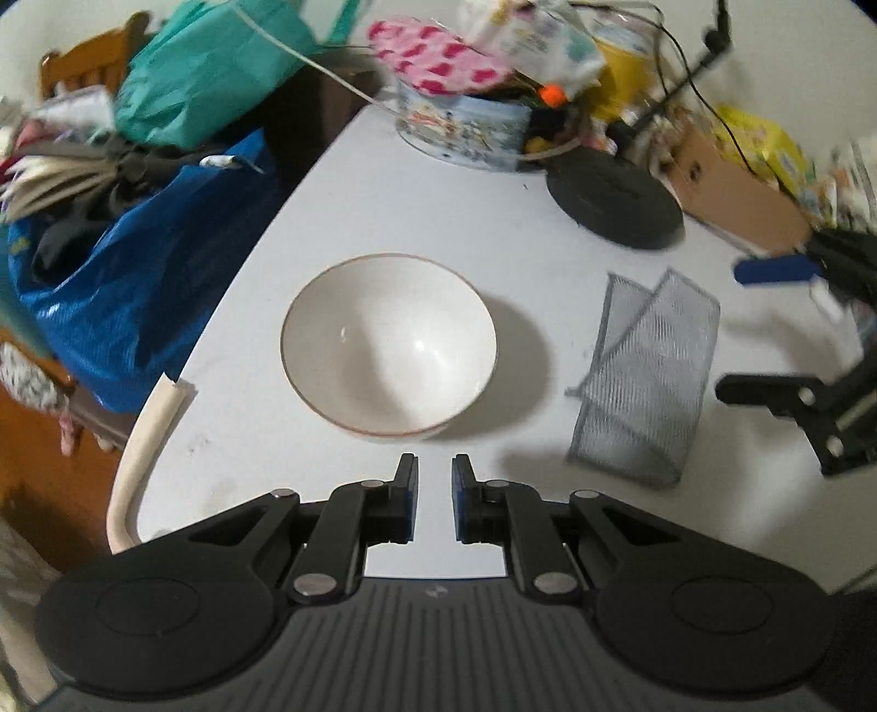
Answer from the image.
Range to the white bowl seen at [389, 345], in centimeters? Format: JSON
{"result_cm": 25.8}

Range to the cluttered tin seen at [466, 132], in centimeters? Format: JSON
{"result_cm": 37.6}

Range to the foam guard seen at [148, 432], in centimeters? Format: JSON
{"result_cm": 21.6}

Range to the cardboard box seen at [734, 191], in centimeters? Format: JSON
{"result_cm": 37.7}

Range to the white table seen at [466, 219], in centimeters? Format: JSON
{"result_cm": 36.1}

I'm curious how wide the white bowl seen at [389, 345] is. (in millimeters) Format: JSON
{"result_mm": 111}

